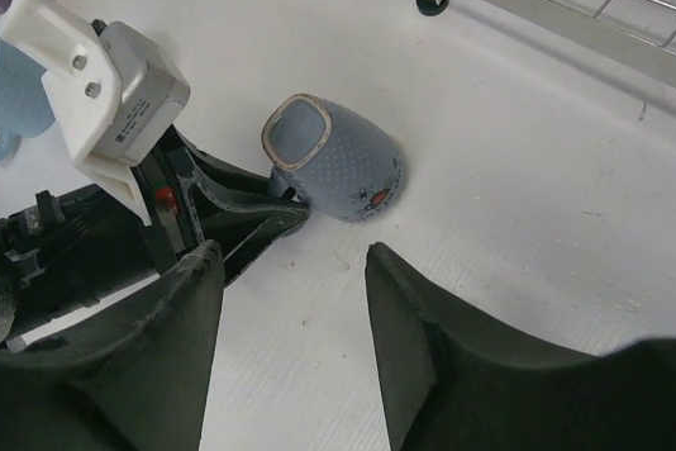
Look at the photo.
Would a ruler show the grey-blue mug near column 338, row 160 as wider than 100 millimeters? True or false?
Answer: false
